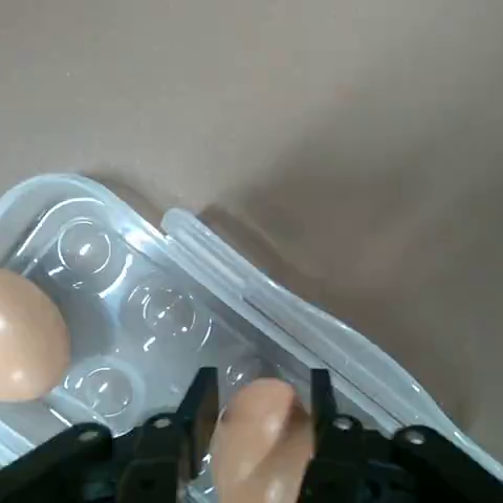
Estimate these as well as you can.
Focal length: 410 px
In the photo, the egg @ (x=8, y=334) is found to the left of the gripper.
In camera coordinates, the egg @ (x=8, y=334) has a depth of 147 mm.
